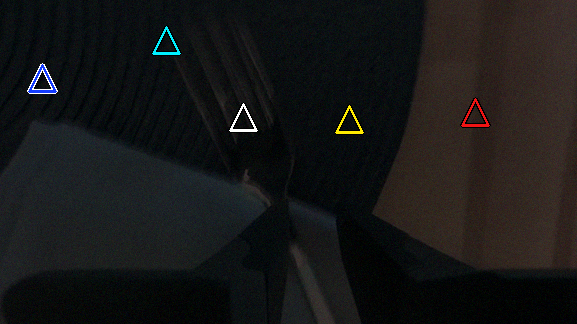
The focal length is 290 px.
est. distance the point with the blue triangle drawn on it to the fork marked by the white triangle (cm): 7.1
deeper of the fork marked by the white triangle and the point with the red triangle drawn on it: point with the red triangle drawn on it
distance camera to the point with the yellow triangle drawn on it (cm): 11.3
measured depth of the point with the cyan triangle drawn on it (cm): 10.4
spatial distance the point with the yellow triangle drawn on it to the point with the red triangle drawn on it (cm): 6.3
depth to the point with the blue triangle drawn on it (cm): 10.1
